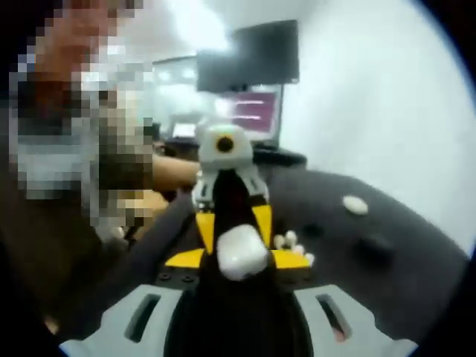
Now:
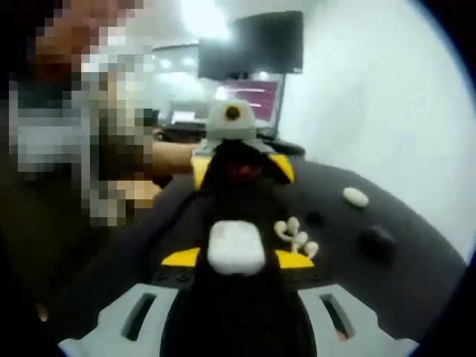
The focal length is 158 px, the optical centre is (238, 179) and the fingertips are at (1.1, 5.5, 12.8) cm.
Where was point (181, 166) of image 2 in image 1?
[184, 182]
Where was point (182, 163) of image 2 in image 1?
[185, 180]
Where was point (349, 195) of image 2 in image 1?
[348, 203]
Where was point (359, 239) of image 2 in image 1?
[357, 246]
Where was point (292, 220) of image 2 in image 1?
[289, 234]
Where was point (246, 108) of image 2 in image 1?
[239, 136]
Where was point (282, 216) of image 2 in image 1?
[281, 228]
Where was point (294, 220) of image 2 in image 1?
[291, 234]
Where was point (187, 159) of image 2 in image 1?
[190, 176]
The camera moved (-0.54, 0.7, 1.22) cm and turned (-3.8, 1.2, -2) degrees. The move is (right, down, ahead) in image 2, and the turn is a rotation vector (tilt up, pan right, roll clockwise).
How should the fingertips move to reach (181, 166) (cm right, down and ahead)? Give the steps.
Same point in image 1: (184, 182)
Lens distortion: small
Without the rotation = (184, 182) rotated by (3.8, -1.2, 2) degrees = (180, 170)
Shift in y = 170 − 166 = 4 px, too small to triangulate
Depth by eye ≈ 29.7 cm
Right of the camera ≈ -11.2 cm
Down from the camera ≈ -2.4 cm
Offset = (right, down, depth) − fingertips = (-11.2, -2.4, 29.7) − (1.1, 5.5, 12.8) = (-12.3, -7.9, 16.9) cm
Between the fingers? no
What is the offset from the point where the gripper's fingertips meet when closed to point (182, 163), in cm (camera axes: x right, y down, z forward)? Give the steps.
Same point in image 1: (185, 180)
Lens distortion: small
Without the rotation = (185, 180) rotated by (3.8, -1.2, 2) degrees = (181, 168)
Shift in y = 168 − 163 = 5 px, too small to triangulate
Depth by eye ≈ 29.6 cm
Right of the camera ≈ -11.0 cm
Down from the camera ≈ -3.0 cm
Offset = (right, down, depth) − fingertips = (-11.0, -3.0, 29.6) − (1.1, 5.5, 12.8) = (-12.1, -8.5, 16.8) cm
Between the fingers? no
